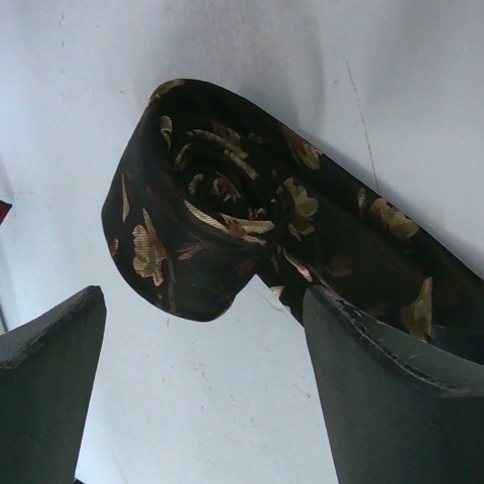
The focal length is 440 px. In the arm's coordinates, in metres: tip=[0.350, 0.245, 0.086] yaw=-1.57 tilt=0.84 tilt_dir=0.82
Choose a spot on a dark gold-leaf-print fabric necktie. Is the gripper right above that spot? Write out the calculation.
Dark gold-leaf-print fabric necktie: pixel (208, 237)
Where the gripper would land: (247, 269)
Offset right in the picture ≈ -0.005 m
Offset up in the picture ≈ 0.017 m
Picture right, in the arm's axes = (cos(yaw), sin(yaw)) = (cos(-1.57), sin(-1.57)) = (0.001, -1.000)
Picture up, in the arm's axes = (-sin(yaw), cos(yaw)) = (1.000, 0.001)
Move = offset right · picture right + offset up · picture up = -0.005 · (0.001, -1.000) + 0.017 · (1.000, 0.001) = (0.017, 0.005) m
Target = tip + move = (0.350, 0.245) + (0.017, 0.005) = (0.367, 0.250) m
Distance to move = √(0.017² + 0.005²) = 0.018 m
Lined up (within 0.02 m)? 0.018 < 0.02, so yes
